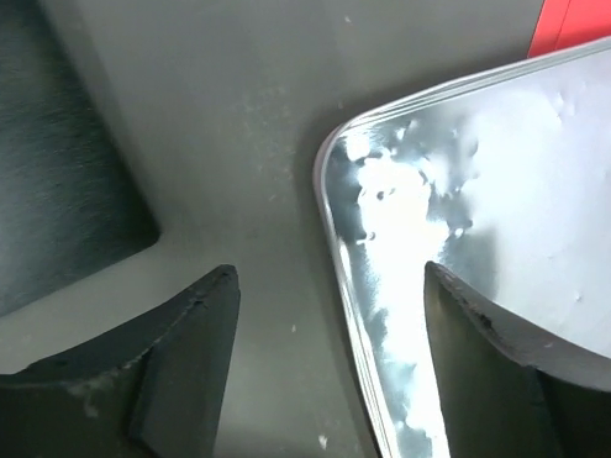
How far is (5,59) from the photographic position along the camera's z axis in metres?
0.121

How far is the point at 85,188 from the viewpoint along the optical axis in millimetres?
136

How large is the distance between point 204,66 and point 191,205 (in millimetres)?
43

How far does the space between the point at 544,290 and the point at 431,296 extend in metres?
0.095

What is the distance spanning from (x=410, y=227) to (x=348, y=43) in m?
0.069

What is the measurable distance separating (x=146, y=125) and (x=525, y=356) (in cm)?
11.7

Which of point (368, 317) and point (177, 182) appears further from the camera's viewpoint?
point (368, 317)

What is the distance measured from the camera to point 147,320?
0.102 metres

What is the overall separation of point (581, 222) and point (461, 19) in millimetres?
104

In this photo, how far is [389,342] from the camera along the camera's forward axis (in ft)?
0.619

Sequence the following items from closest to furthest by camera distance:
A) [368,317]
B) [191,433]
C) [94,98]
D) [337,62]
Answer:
[191,433] → [94,98] → [337,62] → [368,317]

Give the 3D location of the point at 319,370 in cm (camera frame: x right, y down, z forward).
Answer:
(0.5, 5.4, 18.4)

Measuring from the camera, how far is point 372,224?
0.173 metres

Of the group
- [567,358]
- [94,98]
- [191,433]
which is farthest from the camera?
[94,98]

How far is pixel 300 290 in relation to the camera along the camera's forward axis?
0.173 meters

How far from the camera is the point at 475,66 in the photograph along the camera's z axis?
0.175 metres

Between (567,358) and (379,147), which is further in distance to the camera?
(379,147)

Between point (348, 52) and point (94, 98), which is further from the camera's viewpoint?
point (348, 52)

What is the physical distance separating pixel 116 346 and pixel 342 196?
0.318 feet

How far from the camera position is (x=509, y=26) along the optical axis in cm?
17.6

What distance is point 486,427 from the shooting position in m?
0.091

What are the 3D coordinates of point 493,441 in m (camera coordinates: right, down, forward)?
(0.034, 0.039, 0.087)

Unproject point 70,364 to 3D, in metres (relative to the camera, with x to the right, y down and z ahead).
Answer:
(-0.037, 0.021, 0.078)
